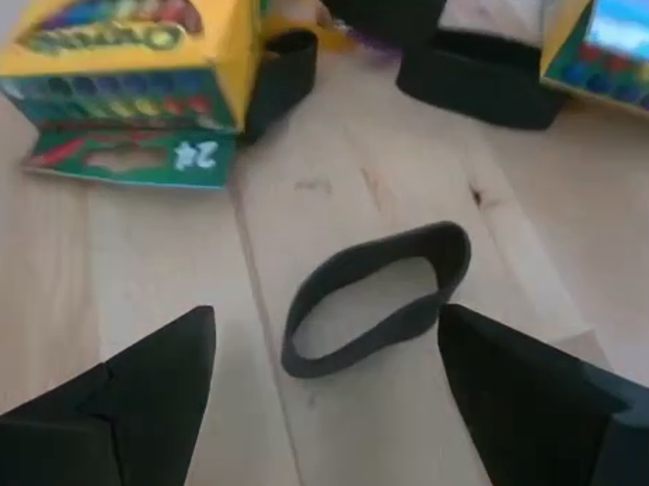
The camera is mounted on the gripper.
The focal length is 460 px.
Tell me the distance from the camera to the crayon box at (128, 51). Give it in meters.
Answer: 0.118
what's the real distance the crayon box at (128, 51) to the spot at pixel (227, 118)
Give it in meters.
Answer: 0.031
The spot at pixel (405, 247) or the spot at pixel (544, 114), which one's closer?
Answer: spot at pixel (405, 247)
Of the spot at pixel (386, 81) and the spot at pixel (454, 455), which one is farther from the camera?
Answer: spot at pixel (386, 81)
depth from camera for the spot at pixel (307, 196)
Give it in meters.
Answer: 0.145
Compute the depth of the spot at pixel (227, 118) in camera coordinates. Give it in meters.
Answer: 0.128
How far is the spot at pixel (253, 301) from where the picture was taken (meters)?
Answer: 0.127
